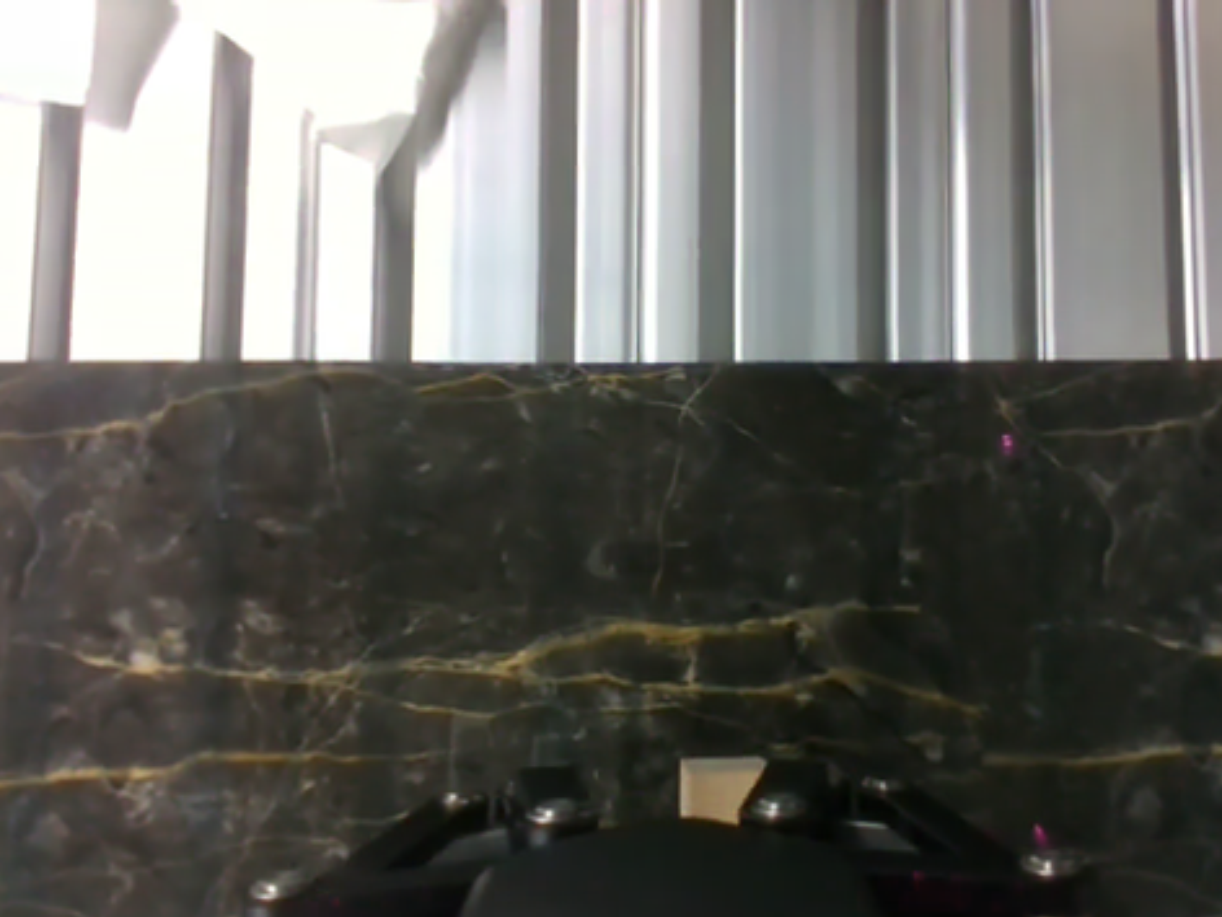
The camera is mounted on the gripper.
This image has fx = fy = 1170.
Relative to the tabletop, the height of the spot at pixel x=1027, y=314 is 0 mm.
